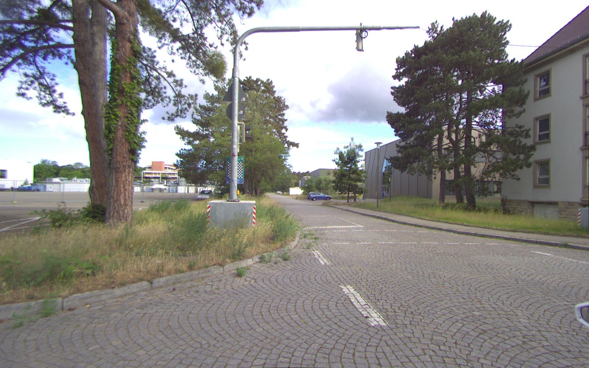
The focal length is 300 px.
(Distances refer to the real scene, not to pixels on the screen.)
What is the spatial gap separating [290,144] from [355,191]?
18.9 metres

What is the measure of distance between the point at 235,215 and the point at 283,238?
59.1 inches

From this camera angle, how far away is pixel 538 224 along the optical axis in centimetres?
1267

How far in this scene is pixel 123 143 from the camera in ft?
27.9

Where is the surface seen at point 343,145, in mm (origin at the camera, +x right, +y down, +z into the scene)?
(5856, -4948, 38085)

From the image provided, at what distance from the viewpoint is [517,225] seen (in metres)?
13.0

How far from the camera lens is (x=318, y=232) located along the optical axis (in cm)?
1134

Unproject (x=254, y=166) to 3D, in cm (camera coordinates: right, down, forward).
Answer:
(-580, -257, 4185)

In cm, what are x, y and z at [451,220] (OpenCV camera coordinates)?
(782, 167, 1531)

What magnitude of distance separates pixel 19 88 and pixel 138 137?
7.67 meters

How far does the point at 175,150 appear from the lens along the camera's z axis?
42913mm

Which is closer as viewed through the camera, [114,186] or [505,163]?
[114,186]

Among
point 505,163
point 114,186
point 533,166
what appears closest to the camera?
point 114,186

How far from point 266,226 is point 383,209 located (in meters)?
16.2

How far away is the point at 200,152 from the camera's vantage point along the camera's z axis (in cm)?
4072

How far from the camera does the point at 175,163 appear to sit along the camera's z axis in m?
44.4

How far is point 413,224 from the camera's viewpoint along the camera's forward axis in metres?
14.9

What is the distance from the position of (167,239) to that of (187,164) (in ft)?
125

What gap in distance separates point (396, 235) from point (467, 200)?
21262 mm

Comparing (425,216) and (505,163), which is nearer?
(425,216)

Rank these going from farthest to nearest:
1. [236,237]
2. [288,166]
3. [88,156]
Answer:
[288,166] → [88,156] → [236,237]

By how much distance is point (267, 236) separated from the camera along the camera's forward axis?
8333 millimetres

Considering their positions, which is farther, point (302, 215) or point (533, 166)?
point (533, 166)
